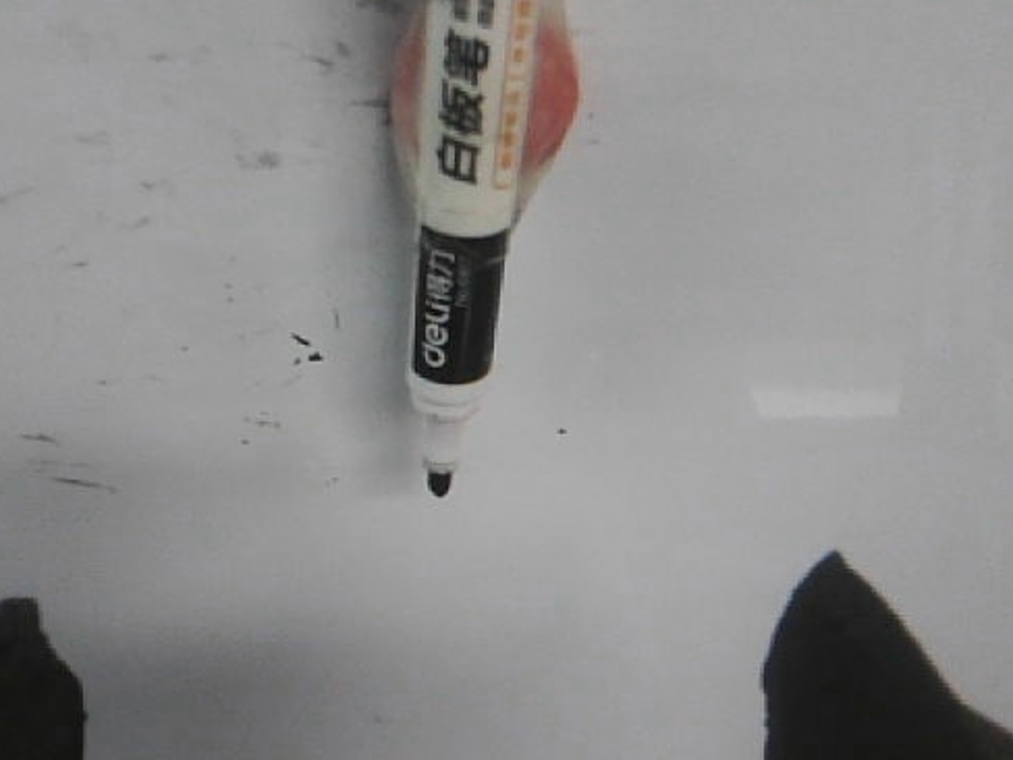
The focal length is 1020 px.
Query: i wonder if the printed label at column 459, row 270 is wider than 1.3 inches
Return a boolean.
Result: False
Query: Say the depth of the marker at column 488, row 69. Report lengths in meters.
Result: 0.151 meters
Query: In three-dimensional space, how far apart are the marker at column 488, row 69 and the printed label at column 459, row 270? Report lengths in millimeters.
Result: 33 millimeters
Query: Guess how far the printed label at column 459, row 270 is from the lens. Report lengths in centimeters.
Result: 17.0 centimeters
